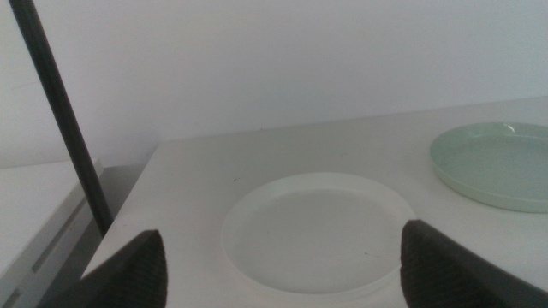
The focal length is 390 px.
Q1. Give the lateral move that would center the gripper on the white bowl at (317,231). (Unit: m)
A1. 0.038 m to the right

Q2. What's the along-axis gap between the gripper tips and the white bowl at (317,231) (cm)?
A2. About 22.4 cm

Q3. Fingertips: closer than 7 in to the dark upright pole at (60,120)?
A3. Nope

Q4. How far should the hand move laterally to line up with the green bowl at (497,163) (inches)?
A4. 10.2 in to the right

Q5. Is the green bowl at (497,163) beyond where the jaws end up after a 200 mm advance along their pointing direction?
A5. Yep

